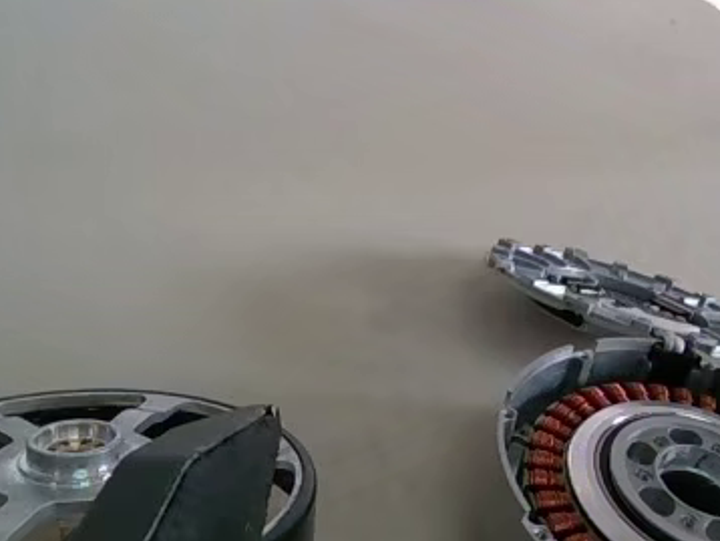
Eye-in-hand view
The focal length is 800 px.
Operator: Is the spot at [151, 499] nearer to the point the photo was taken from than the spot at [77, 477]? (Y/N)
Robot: Y
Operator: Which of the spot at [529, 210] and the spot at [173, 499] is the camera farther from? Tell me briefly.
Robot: Farther: the spot at [529, 210]
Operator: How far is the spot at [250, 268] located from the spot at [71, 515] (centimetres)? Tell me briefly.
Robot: 14.0 centimeters or so.
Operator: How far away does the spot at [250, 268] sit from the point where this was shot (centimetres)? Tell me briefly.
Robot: Close to 27.1 centimeters.
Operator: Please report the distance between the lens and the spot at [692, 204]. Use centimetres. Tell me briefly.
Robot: It's 36.8 centimeters away.
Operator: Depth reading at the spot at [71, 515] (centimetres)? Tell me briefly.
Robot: Its depth is about 13.8 centimeters.
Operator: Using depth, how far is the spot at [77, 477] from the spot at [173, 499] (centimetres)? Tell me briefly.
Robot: Just about 7.9 centimeters.
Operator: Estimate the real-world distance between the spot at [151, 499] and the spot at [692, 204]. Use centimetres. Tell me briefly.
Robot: Around 35.0 centimeters, point to point.
